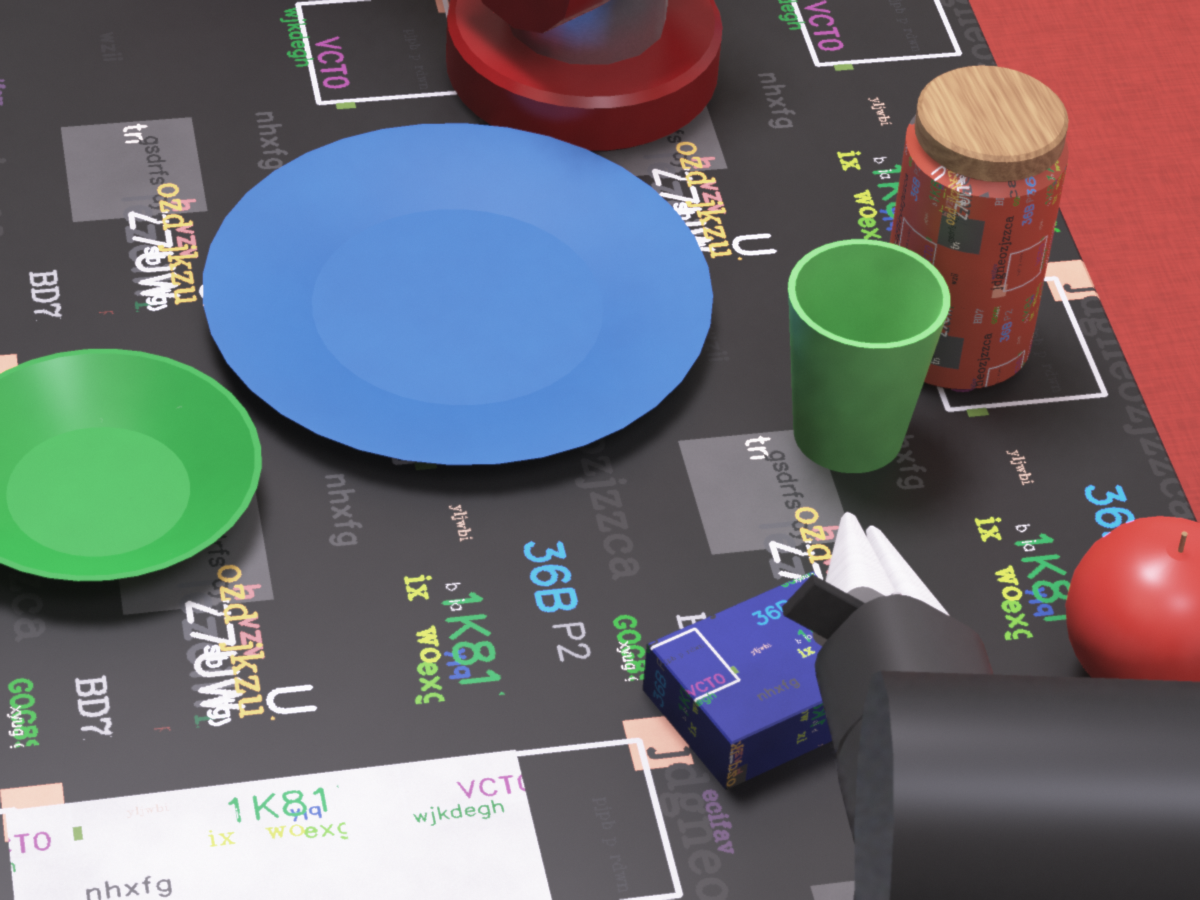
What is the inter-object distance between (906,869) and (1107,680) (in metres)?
0.079

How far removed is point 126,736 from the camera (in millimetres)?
1410

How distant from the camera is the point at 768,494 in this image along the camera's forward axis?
153.2cm

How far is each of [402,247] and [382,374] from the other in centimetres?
8.9

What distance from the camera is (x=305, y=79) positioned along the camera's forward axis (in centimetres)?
172.5

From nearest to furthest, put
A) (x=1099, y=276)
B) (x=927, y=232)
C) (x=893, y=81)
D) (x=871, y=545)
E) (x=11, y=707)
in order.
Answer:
1. (x=871, y=545)
2. (x=11, y=707)
3. (x=927, y=232)
4. (x=893, y=81)
5. (x=1099, y=276)

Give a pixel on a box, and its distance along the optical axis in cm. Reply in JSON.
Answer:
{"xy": [741, 687], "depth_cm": 140.8}

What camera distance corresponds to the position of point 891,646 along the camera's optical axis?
119.1 cm

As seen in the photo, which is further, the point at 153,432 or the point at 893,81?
the point at 893,81

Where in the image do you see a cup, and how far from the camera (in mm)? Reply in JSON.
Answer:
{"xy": [855, 379], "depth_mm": 1493}

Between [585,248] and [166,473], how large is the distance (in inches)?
9.71

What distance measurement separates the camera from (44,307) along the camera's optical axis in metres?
1.593

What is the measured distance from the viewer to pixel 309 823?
4.536 feet

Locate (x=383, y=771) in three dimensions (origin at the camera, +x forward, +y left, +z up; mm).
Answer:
(1404, 89, -133)

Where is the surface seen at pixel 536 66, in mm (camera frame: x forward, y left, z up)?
(1687, 31, 190)

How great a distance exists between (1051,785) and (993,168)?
0.675 m

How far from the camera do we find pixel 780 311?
1620mm

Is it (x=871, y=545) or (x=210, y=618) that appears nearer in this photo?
(x=871, y=545)

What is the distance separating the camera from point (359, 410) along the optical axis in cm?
154.0
